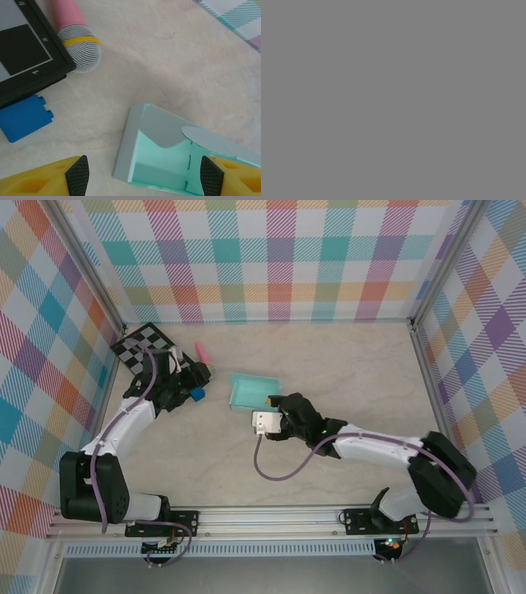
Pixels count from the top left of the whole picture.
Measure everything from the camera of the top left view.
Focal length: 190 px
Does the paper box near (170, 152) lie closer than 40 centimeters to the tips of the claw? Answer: Yes
